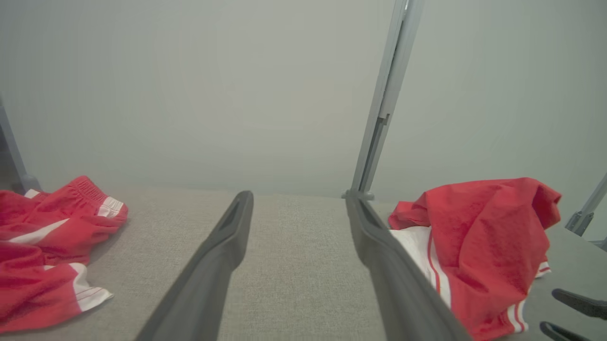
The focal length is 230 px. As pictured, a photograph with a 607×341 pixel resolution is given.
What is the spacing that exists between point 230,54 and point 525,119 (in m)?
0.90

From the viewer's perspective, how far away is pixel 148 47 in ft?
1.74

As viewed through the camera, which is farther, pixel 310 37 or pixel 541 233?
pixel 310 37

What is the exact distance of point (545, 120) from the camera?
0.71 metres

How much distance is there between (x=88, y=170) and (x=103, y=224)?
21.47 inches

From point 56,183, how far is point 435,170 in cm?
115.7

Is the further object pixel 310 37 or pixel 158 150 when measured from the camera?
pixel 158 150

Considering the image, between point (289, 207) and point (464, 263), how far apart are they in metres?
0.25

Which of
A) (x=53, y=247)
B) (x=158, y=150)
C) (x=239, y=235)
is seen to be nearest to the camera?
(x=239, y=235)

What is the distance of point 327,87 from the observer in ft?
2.02

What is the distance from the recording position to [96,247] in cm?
26.0

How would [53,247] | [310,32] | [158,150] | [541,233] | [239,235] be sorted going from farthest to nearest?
1. [158,150]
2. [310,32]
3. [541,233]
4. [53,247]
5. [239,235]

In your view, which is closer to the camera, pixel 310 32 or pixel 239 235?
pixel 239 235

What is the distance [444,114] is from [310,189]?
459mm

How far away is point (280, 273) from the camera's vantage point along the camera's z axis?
0.836ft

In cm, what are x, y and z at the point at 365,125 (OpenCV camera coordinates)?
(18.0, -16.1, 67.1)

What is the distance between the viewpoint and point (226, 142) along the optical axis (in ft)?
2.14

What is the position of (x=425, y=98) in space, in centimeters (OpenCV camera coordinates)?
(35.0, -23.6, 65.7)

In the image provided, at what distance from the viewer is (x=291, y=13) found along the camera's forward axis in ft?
1.75

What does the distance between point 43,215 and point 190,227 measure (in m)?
0.15

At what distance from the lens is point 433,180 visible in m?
0.78

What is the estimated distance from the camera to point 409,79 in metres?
0.63

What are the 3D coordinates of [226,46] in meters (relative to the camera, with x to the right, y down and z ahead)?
(-0.182, -0.323, 0.550)
